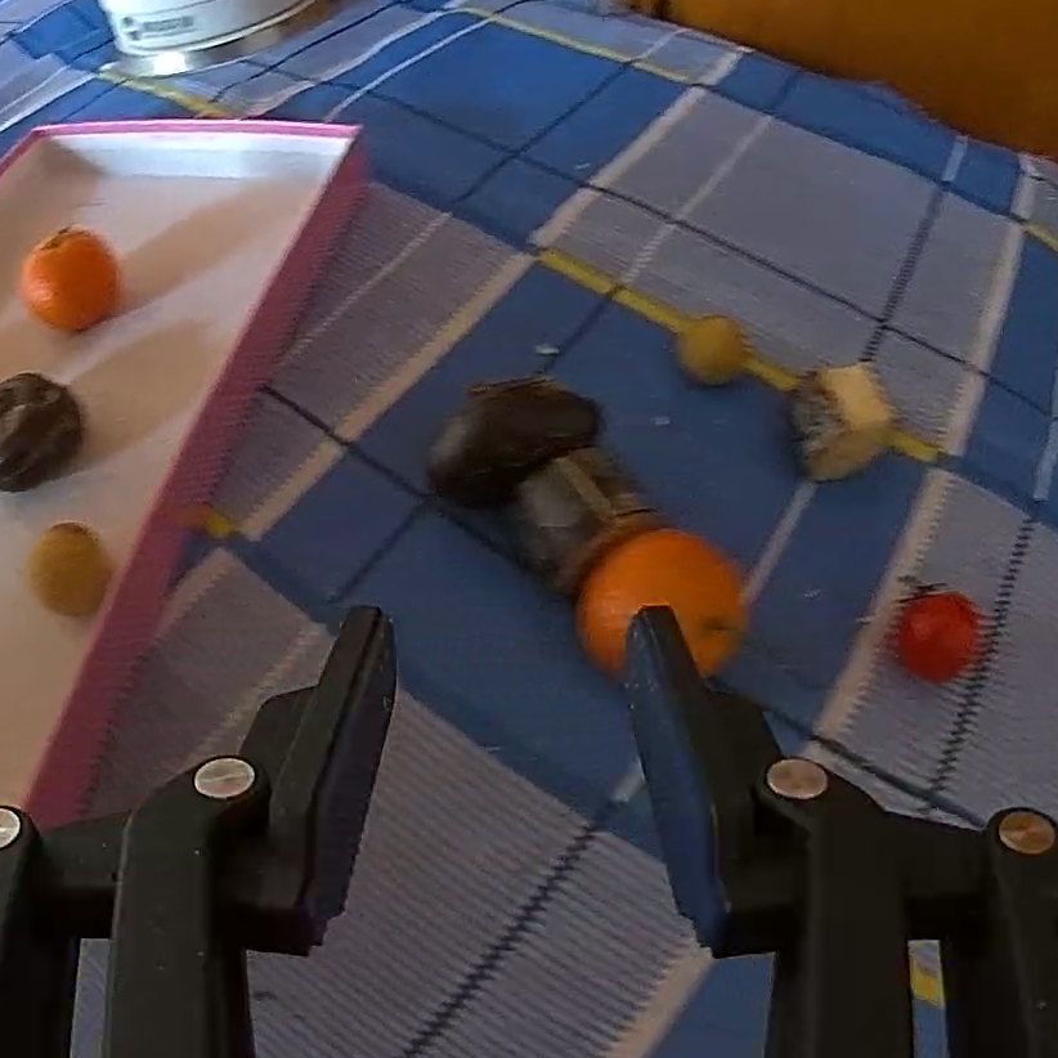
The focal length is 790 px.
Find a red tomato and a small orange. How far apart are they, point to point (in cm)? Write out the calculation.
Red tomato: at (936, 630), depth: about 19.1 cm
Small orange: at (664, 565), depth: about 19.0 cm
Difference in the image plane: about 8.3 cm
Depth difference = 19.1 - 19.0 = 0.1 cm
Total distance = sqrt(difference in the image plane^2 + depth difference^2) = sqrt(8.3^2 + 0.1^2) = 8.3 cm
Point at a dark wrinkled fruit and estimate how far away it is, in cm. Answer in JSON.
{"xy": [21, 431], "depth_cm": 22.3}
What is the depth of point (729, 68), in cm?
39.0
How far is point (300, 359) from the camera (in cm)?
27.6
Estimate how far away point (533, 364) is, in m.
0.273
